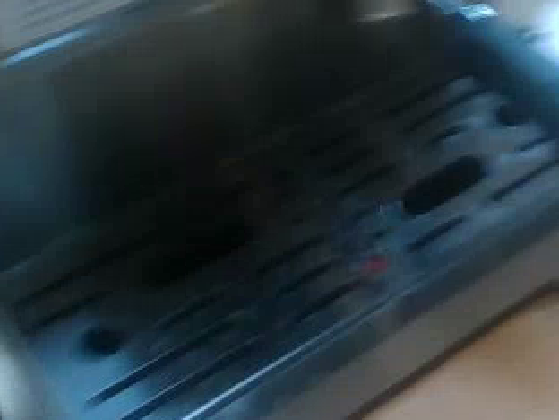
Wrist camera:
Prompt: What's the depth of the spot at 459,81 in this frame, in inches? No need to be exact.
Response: It's roughly 22in from the lens.

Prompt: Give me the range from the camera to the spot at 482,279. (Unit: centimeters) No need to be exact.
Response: Roughly 47cm from the viewpoint.

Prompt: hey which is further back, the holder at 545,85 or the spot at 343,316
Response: Farther: the spot at 343,316

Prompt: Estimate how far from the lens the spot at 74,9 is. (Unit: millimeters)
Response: 286mm, roughly.

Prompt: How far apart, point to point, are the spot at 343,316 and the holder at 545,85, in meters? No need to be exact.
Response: Looks like 0.13m.

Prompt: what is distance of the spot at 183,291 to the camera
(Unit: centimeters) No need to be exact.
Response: 46cm, roughly.

